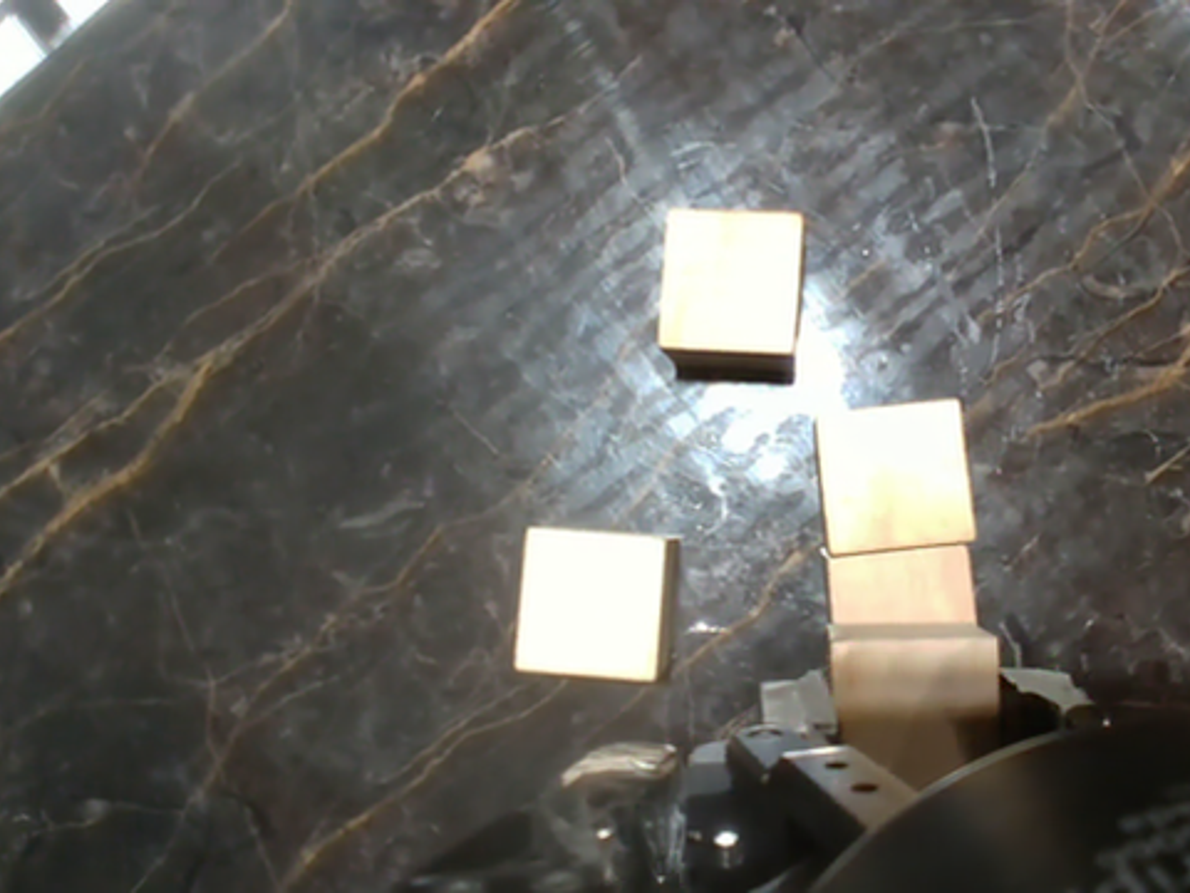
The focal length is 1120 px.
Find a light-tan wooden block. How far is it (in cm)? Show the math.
Pixel: (596, 574)
Endpoints: (522, 598), (663, 610)
Apparent size = √((663 - 522)² + (610 - 598)²) = 142 px
Physical size ≈ 3.0 cm
Distance = focal length · physical size / apparent size = 1120 · 3.0 / 142 = 23.7 cm
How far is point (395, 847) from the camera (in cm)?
26.3
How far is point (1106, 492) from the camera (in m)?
0.257
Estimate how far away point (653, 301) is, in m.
0.267
